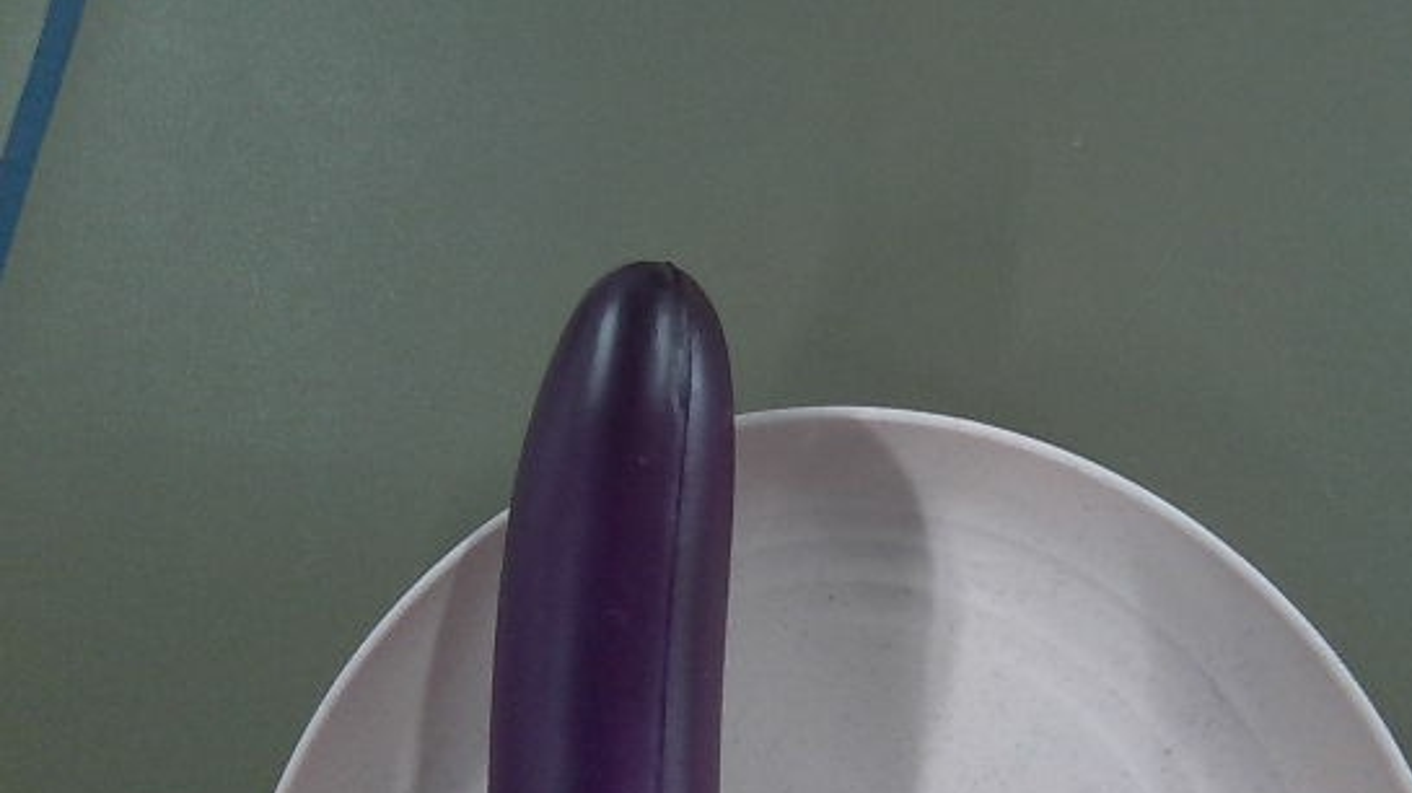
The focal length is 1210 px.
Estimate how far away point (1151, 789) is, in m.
0.244
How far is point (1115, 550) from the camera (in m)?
0.242
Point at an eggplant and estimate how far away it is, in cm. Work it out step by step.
Pixel: (617, 522)
Endpoints: (493, 688), (719, 694)
Apparent size = sqrt((719 - 493)^2 + (694 - 688)^2) = 226 px
Physical size ≈ 3.8 cm
Depth = focal length * physical size / apparent size = 1210 * 3.8 / 226 = 20.3 cm
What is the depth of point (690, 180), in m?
0.290
